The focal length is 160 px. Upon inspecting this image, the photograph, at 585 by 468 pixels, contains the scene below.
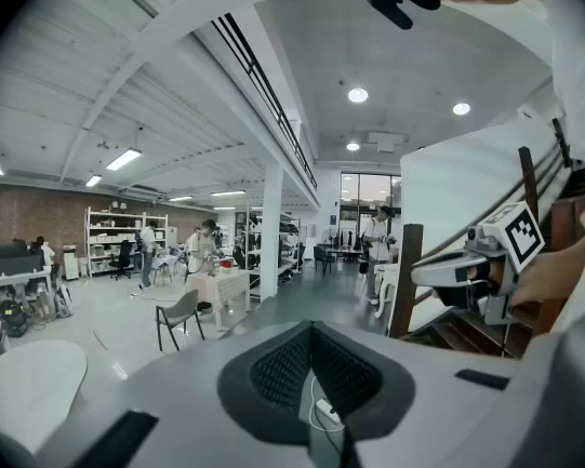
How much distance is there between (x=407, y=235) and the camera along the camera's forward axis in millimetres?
1321

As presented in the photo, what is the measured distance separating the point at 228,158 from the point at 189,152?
871 mm

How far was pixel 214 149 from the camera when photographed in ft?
8.774

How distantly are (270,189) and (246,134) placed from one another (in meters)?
1.012

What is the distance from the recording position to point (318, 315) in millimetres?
2103

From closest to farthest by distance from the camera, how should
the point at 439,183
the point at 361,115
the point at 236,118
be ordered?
the point at 439,183 < the point at 236,118 < the point at 361,115

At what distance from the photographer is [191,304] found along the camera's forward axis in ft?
5.045

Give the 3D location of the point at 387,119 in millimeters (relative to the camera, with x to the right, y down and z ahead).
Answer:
(3151, -4001, 4407)

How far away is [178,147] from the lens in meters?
2.439

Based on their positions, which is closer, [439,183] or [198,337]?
[439,183]

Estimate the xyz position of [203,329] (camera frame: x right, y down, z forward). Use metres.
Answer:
(-1.275, 1.317, 1.962)

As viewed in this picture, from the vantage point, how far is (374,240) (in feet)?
7.829

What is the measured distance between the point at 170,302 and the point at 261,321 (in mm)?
2008

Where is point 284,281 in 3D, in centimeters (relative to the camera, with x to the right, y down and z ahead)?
(-18.1, 107.7, 359.9)

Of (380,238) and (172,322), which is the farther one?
(380,238)

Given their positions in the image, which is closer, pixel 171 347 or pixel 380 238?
pixel 171 347

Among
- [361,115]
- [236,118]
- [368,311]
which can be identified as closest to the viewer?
[236,118]

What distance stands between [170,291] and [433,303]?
4.457m

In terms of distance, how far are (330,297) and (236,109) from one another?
301.1 cm

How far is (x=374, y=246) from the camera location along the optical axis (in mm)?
2383

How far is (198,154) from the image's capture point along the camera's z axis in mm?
2770

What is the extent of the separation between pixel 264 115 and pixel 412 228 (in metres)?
2.144

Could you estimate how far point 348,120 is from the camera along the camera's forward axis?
492.3cm
